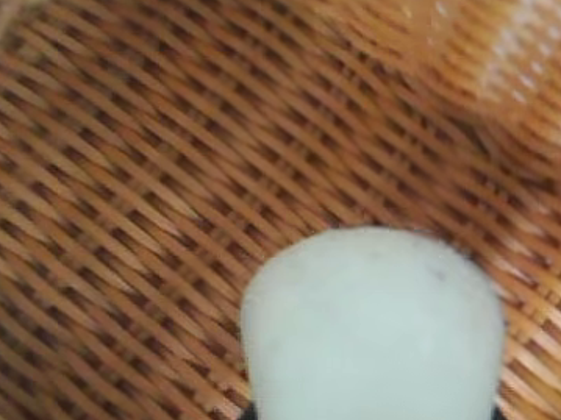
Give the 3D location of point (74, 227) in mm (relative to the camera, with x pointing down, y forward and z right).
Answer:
(4, 173, -42)

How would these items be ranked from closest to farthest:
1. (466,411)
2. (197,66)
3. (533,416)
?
(466,411) < (533,416) < (197,66)

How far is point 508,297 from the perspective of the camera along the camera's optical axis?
16.1 cm

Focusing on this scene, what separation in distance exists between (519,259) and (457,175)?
2.2 cm

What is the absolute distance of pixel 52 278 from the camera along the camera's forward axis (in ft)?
0.561

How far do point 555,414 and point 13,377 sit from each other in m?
0.109

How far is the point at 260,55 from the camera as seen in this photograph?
17.6cm

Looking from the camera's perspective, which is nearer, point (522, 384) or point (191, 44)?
point (522, 384)

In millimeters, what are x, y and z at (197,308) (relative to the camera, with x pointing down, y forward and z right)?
(20, 166, -17)

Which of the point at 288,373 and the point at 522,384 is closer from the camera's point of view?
the point at 288,373

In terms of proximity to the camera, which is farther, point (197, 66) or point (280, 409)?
point (197, 66)

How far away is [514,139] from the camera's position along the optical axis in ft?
0.542

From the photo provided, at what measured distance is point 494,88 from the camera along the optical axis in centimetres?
16.3

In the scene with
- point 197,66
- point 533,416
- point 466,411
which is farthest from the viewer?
point 197,66

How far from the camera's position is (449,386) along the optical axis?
0.260 feet

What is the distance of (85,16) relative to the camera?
18.1cm

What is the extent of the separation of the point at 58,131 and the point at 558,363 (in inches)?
4.52

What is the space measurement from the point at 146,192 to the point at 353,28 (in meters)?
0.057

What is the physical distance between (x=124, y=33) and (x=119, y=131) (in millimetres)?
22

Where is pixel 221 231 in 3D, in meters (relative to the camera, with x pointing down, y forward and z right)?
(0.005, 0.169, -0.012)

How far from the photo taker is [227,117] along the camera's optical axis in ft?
0.571

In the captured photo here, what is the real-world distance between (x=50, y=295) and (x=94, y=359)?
0.63 inches

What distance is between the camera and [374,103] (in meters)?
0.171
